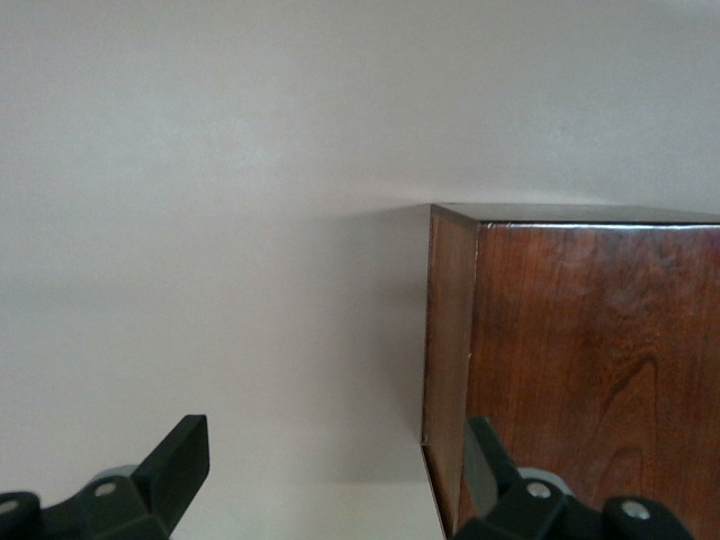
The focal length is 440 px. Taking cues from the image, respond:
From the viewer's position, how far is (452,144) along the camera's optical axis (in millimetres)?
535

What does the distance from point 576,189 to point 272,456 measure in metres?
0.55

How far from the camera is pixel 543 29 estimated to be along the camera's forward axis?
51.0cm

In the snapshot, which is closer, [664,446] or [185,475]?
[185,475]

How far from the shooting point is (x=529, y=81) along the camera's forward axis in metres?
0.52

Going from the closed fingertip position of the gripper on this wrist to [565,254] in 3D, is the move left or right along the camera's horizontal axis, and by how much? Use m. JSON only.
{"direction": "right", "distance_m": 0.173}

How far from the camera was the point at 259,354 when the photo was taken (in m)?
0.59

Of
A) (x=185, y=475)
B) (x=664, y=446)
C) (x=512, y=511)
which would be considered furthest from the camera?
(x=664, y=446)

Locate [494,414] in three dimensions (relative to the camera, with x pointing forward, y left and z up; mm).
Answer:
(379, -114, -122)

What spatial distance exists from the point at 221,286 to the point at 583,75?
520mm

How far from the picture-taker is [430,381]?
0.55m

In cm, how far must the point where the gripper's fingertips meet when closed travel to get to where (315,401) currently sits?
45.9

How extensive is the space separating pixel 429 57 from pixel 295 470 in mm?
581

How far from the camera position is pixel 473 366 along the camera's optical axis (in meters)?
0.37

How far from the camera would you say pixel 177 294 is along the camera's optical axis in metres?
0.57

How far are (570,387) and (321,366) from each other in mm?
324

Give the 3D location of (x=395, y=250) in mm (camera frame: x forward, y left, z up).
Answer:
(562, -41, 32)

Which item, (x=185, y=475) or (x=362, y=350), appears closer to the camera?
(x=185, y=475)

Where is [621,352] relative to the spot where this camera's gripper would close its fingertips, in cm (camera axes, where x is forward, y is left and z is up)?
(20.6, -23.1, -0.4)

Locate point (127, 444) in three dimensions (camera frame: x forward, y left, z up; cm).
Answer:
(61.3, 33.4, -24.1)

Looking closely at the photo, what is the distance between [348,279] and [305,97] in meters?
0.23

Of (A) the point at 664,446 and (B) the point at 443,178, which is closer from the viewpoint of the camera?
(A) the point at 664,446

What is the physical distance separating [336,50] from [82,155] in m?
0.33

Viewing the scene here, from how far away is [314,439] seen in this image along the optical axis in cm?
61.9

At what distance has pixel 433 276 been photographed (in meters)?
0.53

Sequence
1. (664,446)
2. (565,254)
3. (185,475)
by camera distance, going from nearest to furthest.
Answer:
(185,475) → (565,254) → (664,446)

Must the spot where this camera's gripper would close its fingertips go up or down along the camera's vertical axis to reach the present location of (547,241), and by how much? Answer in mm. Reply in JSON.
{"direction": "up", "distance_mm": 89}
